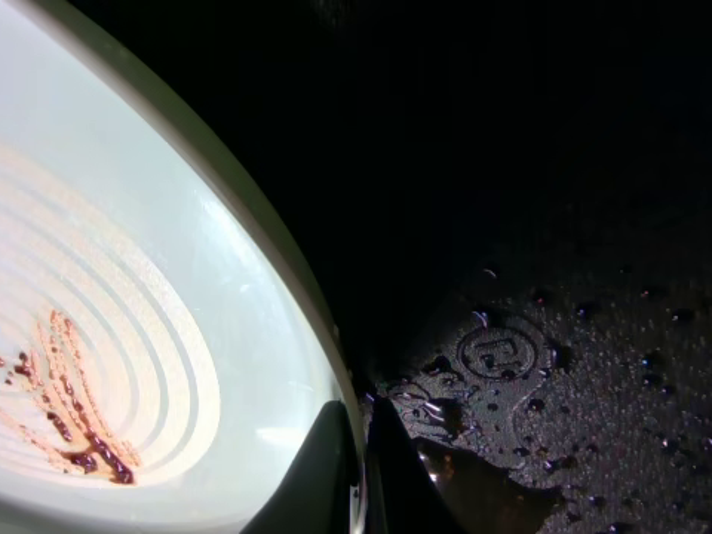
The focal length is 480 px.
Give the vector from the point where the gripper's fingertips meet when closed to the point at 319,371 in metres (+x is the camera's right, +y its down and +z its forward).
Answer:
(-0.007, -0.012, 0.006)

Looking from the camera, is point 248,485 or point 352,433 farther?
point 248,485

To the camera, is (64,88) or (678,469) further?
(678,469)

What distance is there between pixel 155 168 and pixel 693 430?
0.114 meters

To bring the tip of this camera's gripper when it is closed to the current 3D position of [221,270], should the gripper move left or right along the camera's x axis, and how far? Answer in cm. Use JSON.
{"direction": "left", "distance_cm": 2.5}

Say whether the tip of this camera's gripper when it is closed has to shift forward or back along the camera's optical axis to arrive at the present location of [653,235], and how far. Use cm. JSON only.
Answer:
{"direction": "back", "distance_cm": 2.1}

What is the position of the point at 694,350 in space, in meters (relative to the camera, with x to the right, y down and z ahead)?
(0.060, 0.015, 0.085)

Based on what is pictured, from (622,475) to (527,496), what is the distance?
2.2cm

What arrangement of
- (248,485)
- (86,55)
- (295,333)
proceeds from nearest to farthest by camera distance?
(86,55) < (295,333) < (248,485)

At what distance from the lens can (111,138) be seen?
0.271 feet

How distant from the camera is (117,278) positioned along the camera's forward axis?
99mm

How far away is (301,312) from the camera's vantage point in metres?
0.092

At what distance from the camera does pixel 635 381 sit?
9.1cm

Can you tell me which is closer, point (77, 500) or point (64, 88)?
point (64, 88)

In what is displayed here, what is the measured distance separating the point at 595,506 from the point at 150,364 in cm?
11.0

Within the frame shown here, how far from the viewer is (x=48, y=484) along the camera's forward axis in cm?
15.0

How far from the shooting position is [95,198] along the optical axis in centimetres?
9.0

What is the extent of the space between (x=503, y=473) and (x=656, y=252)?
0.064m

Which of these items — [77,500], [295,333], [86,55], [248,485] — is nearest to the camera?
[86,55]

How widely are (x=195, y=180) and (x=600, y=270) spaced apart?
0.230 ft

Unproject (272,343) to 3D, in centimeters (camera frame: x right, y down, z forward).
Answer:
(-1.7, 1.6, 10.0)

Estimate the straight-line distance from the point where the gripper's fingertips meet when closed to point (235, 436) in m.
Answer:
0.039

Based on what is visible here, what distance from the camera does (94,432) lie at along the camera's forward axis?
130 millimetres

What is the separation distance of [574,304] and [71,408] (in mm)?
125

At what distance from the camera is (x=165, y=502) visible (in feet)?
0.465

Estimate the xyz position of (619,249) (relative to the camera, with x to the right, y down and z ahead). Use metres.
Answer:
(0.042, -0.003, 0.076)

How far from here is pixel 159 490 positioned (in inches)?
5.49
